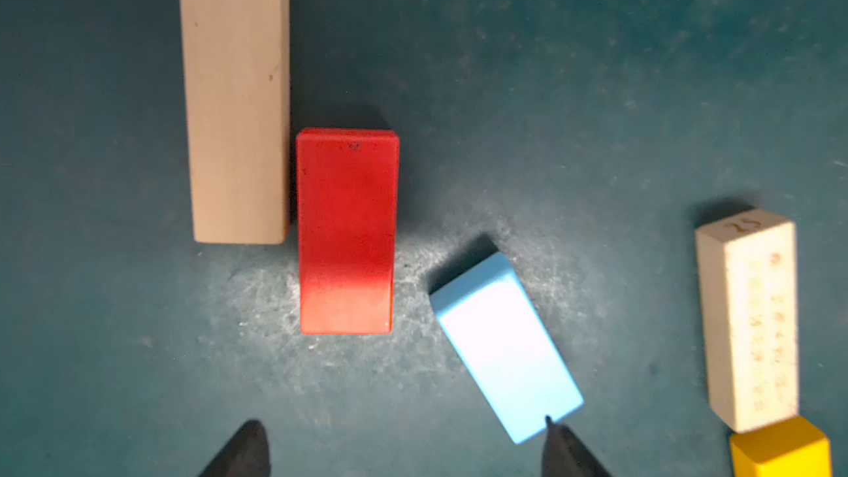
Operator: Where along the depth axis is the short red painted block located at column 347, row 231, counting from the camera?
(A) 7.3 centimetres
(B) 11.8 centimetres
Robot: (B) 11.8 centimetres
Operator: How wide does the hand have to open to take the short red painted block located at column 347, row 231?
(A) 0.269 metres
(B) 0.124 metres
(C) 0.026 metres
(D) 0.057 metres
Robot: (C) 0.026 metres
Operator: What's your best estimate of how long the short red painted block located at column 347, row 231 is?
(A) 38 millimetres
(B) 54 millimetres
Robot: (B) 54 millimetres
